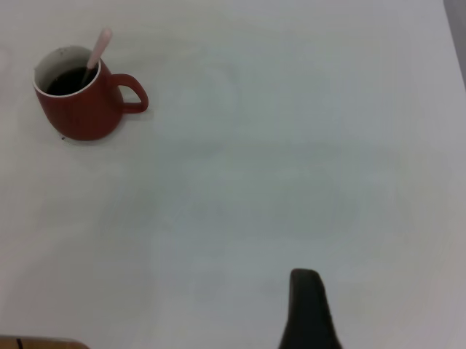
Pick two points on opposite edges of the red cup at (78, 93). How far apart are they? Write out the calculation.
True size ≈ 9.2 cm
Opposite edges: (46, 115), (110, 73)
Size in pixels = sqrt((110 - 46)^2 + (115 - 73)^2) = 77 px
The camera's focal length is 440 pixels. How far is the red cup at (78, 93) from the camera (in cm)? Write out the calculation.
Depth = focal length * true size / size in pixels = 440 * 9.2 / 77 = 52.6 cm
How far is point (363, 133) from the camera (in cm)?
56.4
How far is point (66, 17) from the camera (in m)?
0.676
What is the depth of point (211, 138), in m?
0.564
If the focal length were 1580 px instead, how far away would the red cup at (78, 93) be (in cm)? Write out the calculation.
Depth = focal length * true size / size in pixels = 1580 * 9.2 / 77 = 188.8 cm
